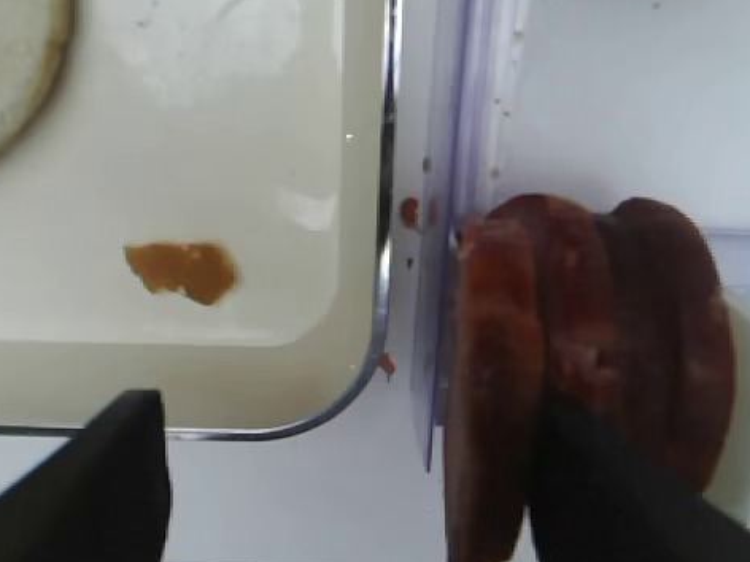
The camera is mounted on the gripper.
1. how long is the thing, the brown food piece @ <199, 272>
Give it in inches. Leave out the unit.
1.0
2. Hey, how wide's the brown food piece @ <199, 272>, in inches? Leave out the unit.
0.5
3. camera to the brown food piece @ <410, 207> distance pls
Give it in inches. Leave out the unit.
7.1
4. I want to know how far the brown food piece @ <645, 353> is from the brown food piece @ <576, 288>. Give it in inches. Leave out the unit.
0.6
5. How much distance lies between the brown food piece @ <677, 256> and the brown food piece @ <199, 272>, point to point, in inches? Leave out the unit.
4.1
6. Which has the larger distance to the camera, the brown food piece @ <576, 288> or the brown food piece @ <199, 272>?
brown food piece @ <199, 272>
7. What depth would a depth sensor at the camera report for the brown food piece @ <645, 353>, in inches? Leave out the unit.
5.1
